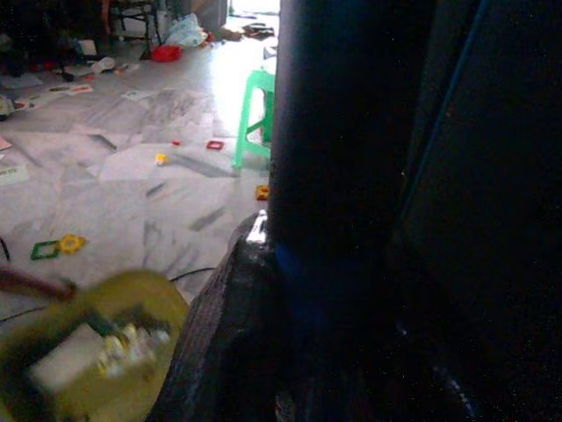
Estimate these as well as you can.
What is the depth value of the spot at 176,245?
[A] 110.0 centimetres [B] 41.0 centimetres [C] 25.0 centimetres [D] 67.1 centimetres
[A]

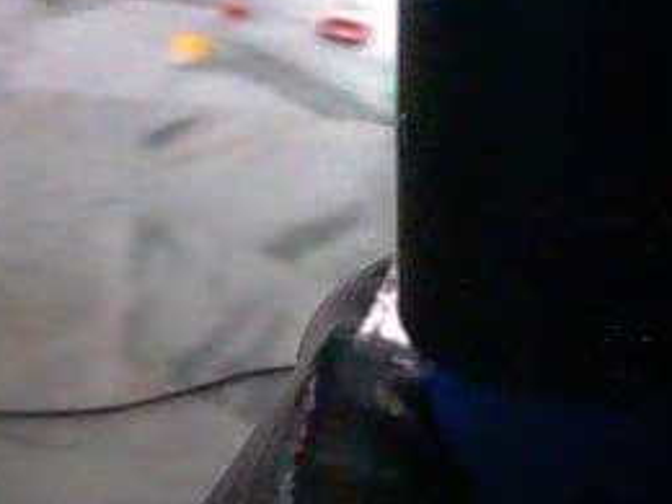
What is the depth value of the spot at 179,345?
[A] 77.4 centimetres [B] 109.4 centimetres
[B]

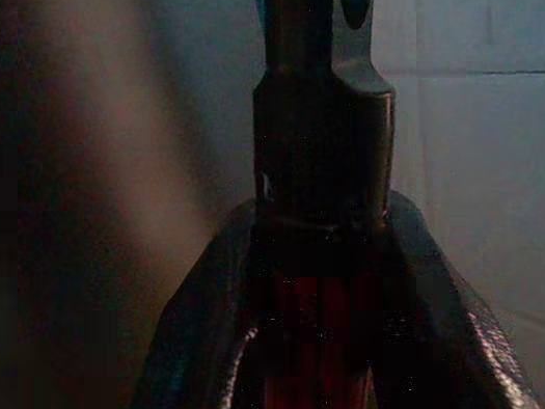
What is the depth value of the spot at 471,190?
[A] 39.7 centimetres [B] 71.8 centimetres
[A]

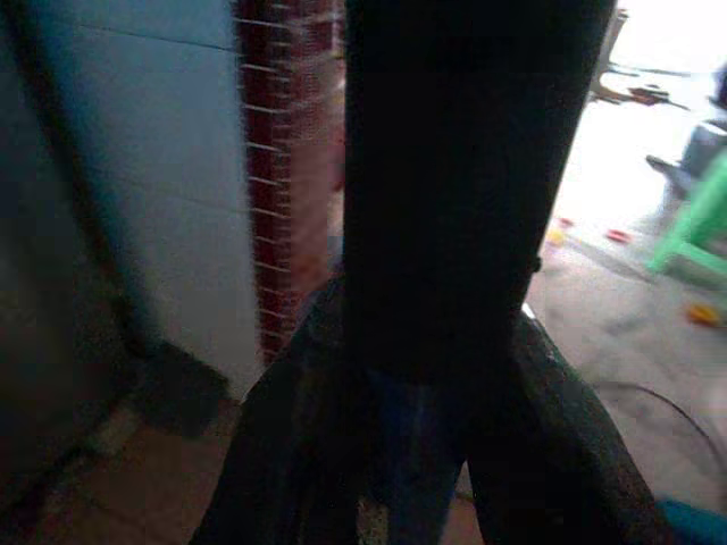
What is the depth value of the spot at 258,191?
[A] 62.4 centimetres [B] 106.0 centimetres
[A]

